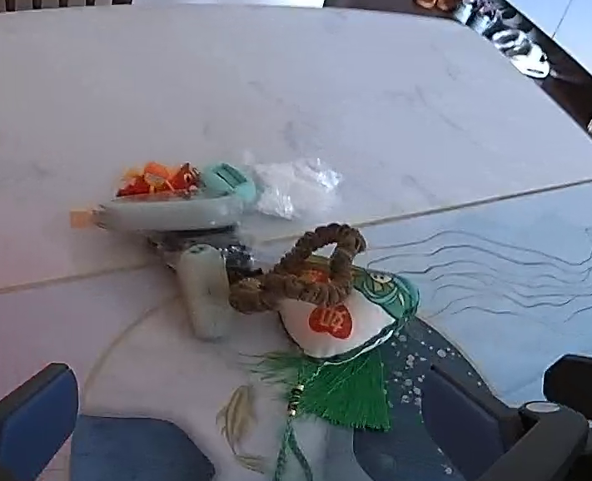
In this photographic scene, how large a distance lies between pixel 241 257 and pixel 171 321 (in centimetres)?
5.3

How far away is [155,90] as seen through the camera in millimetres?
472

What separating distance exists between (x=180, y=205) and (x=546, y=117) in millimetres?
434

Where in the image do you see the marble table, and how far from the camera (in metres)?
[341, 86], 0.542 metres

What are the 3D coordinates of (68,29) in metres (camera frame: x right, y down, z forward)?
(-0.199, -0.186, 0.502)

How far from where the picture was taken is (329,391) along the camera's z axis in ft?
1.092

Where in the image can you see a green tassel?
[337,335]

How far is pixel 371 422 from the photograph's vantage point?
12.86 inches

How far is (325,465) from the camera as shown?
0.306 m

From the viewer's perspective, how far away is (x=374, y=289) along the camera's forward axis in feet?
1.092

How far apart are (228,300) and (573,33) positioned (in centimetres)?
229.7

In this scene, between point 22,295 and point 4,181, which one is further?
point 4,181

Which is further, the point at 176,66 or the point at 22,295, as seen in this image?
the point at 176,66

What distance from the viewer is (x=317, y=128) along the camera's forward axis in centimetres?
49.1

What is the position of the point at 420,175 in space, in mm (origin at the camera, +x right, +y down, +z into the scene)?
(99, -51, 483)

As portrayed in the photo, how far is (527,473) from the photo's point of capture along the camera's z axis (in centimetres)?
7.8

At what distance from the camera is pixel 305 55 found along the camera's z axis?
561 mm

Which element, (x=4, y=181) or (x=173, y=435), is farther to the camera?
(x=4, y=181)

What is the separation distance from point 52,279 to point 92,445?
105 mm
